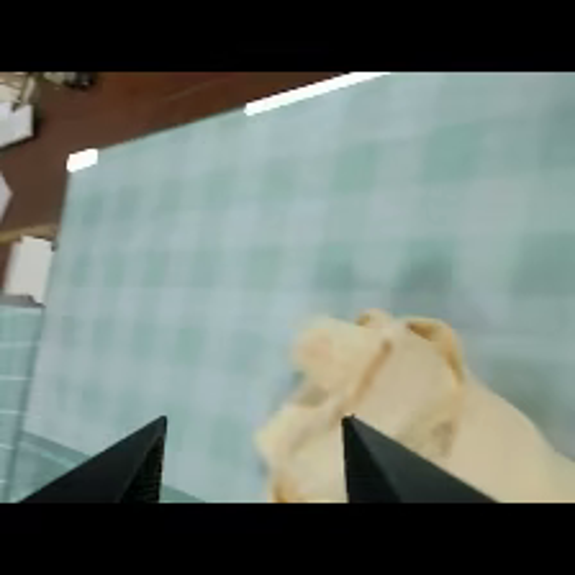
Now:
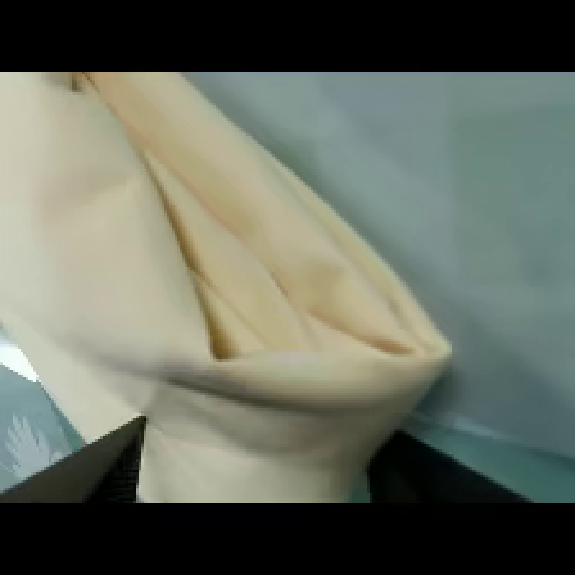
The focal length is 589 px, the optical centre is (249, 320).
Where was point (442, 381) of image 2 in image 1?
out of view
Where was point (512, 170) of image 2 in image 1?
out of view
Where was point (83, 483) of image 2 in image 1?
on the gripper
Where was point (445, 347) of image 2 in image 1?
out of view
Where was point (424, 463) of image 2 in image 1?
on the gripper
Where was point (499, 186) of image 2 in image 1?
out of view
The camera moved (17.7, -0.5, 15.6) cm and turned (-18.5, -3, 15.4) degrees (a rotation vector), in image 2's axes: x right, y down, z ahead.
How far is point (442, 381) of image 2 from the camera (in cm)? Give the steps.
Match in image 1: out of view, so can't triangulate
Estimated depth ~ 15.2 cm
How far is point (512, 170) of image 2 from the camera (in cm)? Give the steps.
Match in image 1: out of view, so can't triangulate
Estimated depth ~ 12.1 cm
